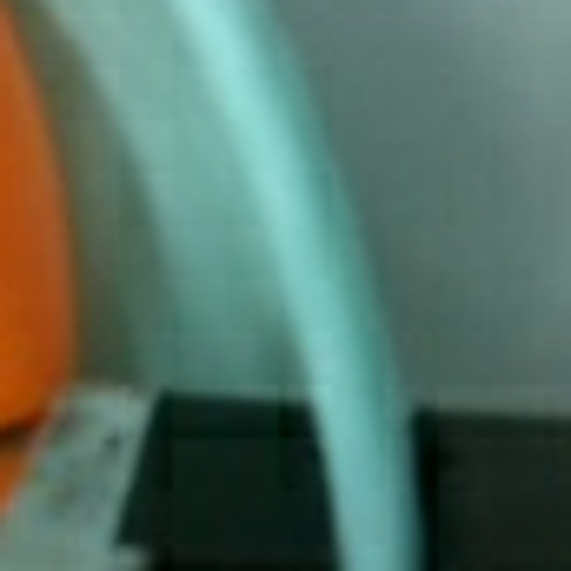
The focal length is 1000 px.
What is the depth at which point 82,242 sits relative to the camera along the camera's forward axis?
109 millimetres

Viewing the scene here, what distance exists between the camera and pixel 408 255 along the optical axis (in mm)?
111

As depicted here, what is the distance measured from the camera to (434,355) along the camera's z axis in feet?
0.37

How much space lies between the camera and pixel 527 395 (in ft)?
0.37

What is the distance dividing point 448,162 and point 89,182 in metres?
0.04

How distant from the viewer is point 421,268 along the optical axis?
0.11 m

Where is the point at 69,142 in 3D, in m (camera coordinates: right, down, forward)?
(-0.022, -0.015, 0.107)

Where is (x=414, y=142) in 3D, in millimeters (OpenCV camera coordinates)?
(14, -16, 110)

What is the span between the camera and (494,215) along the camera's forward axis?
0.362 ft

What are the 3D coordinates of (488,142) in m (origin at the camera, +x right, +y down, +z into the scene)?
(0.022, -0.015, 0.109)

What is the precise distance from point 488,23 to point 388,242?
25 mm

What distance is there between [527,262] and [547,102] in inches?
0.68

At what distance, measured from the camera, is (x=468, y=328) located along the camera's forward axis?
112mm

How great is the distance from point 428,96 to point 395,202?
1.2 centimetres

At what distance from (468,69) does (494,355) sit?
0.03 meters

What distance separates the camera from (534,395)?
0.369 ft

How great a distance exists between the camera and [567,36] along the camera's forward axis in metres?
0.11
